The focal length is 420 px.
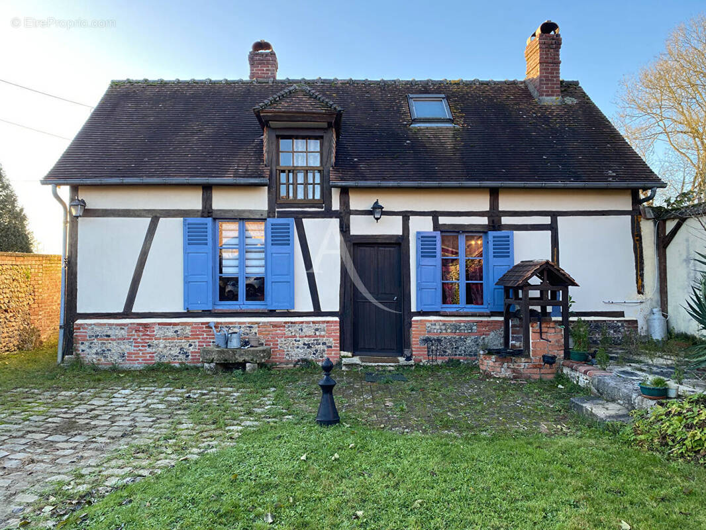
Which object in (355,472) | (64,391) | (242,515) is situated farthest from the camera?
(64,391)

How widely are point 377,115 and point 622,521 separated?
8.43 metres

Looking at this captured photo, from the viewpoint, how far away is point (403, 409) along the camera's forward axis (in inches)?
203

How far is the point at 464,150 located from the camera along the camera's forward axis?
8.46 m

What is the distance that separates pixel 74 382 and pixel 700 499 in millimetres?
7750

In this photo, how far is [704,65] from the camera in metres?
12.0

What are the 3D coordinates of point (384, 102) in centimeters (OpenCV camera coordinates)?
(74, -383, 984)

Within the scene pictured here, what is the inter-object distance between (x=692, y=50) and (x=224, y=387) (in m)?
15.6

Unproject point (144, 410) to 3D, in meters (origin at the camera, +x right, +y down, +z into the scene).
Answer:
(-2.64, 1.84, 5.27)

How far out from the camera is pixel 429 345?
7.61 metres

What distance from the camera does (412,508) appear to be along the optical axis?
2.94m

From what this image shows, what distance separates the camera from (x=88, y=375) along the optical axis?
22.9ft

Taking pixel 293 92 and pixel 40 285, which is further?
pixel 40 285

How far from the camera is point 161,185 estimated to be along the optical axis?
7668 millimetres

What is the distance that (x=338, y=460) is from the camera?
12.0 feet

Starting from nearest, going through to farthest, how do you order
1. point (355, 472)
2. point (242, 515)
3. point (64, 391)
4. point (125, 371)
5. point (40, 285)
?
point (242, 515) < point (355, 472) < point (64, 391) < point (125, 371) < point (40, 285)

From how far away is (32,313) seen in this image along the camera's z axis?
32.3ft

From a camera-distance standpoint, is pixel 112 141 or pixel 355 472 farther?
pixel 112 141

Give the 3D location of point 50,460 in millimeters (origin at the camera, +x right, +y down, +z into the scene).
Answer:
(-2795, 1805, 3848)

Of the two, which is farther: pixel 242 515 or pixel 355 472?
pixel 355 472

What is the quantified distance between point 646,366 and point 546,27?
795 cm

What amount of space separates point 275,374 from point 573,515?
504 cm

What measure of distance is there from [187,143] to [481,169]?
19.3 feet
